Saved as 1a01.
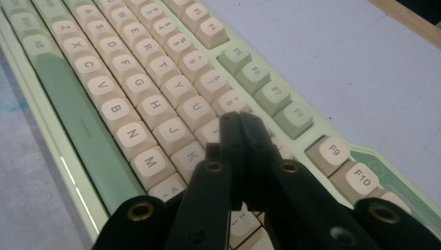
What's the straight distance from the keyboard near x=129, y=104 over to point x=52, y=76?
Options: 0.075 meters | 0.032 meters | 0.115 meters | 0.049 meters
0.049 meters
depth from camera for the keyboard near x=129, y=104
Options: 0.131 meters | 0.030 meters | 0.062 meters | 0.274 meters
0.131 meters
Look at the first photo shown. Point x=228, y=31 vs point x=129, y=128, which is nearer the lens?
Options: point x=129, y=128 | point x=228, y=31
point x=129, y=128
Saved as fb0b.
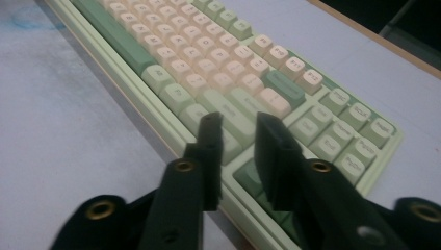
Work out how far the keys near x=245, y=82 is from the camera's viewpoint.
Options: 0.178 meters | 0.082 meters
0.178 meters
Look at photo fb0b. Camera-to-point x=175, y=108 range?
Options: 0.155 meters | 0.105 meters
0.155 meters
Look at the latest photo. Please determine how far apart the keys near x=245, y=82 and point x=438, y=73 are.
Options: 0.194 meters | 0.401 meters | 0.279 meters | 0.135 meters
0.401 meters
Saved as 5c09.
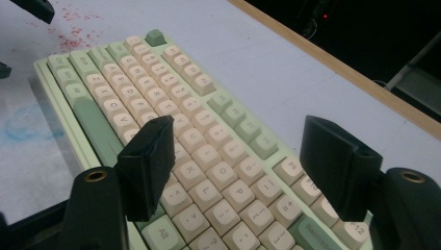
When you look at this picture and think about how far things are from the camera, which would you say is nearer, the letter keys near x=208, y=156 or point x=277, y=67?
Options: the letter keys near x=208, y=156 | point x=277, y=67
the letter keys near x=208, y=156
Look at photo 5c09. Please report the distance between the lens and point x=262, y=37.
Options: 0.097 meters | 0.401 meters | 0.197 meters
0.401 meters
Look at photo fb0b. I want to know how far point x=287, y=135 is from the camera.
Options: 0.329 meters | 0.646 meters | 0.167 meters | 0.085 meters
0.085 meters
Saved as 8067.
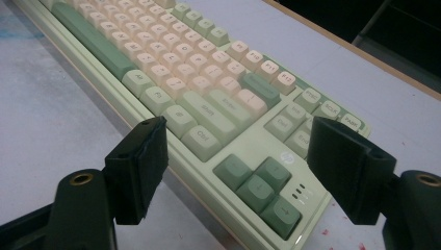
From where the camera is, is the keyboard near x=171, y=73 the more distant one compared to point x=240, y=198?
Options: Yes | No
Yes
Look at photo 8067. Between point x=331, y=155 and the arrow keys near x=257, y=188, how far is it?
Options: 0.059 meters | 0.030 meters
0.059 meters
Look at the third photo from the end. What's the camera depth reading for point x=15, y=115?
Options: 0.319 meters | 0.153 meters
0.153 meters
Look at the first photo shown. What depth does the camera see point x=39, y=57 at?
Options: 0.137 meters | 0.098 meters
0.137 meters
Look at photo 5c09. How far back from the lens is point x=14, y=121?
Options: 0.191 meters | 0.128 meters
0.191 meters
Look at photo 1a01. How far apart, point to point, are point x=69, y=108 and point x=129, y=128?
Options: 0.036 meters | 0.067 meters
0.036 meters
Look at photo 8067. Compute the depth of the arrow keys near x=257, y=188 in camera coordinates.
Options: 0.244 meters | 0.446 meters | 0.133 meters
0.133 meters
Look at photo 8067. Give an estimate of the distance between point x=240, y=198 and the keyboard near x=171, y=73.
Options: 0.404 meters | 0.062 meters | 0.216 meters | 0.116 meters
0.116 meters
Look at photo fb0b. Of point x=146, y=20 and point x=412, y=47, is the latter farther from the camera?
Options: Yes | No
Yes
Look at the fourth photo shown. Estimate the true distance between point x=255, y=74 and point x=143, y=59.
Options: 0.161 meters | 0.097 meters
0.097 meters
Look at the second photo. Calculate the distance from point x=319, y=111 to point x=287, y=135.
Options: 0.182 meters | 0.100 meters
0.100 meters
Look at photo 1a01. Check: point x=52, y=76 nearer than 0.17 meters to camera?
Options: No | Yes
Yes
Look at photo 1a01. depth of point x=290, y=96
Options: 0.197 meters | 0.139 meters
0.139 meters
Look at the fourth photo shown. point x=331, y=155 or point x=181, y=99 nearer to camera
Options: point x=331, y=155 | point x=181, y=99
point x=331, y=155
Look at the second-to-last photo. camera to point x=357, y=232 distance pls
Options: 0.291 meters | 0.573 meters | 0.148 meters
0.148 meters
